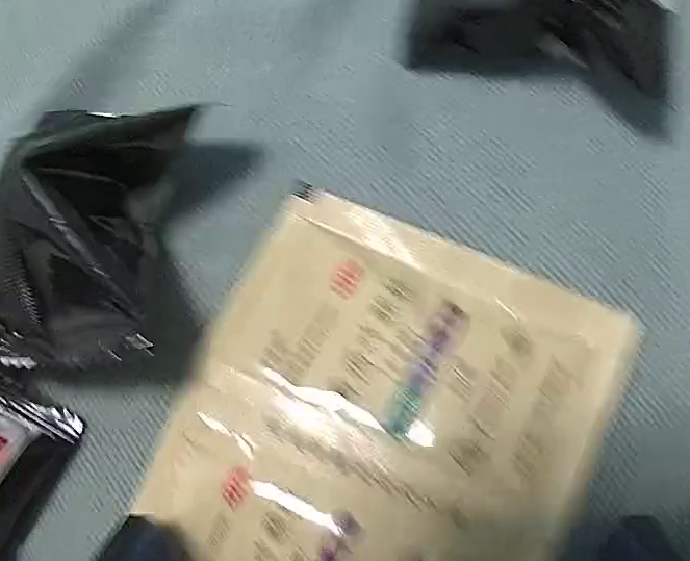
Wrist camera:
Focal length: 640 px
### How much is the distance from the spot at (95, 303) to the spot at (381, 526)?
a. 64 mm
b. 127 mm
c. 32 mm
a

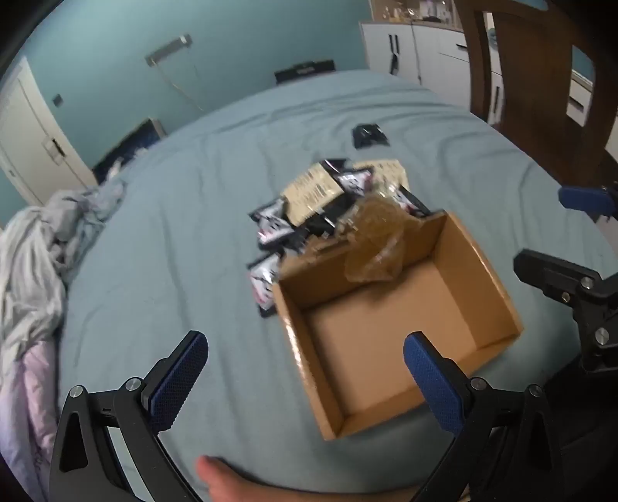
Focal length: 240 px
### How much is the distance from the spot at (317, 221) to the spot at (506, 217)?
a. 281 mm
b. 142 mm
a

